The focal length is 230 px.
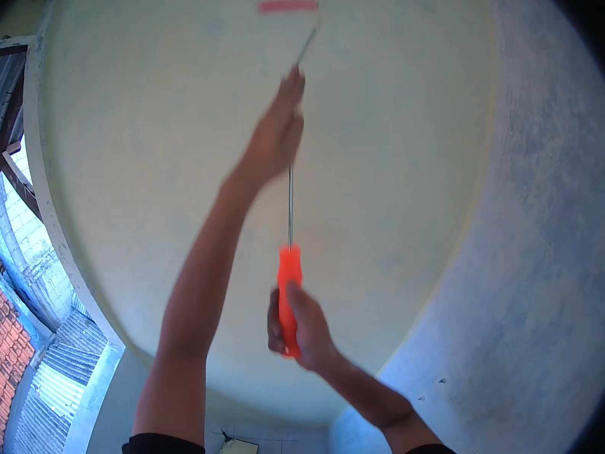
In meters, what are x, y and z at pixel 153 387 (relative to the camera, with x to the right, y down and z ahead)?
(-0.182, 0.200, 0.193)

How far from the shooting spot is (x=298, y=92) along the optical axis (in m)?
0.280

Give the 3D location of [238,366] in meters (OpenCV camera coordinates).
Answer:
(-0.257, 0.579, 0.811)

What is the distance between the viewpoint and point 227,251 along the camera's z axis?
0.280m

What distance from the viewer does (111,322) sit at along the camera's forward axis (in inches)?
28.24

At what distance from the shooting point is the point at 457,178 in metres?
0.490

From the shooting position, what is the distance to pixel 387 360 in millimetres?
805

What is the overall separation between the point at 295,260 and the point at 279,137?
0.157 meters

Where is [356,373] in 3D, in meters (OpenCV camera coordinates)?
(0.083, 0.210, 0.282)

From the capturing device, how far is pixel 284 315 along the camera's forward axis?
293 millimetres

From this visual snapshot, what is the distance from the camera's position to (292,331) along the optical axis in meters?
0.288

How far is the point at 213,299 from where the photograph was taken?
0.277 meters

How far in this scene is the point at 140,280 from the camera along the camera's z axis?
0.567 m

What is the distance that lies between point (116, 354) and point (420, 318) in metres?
1.313

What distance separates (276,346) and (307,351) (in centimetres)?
4.6
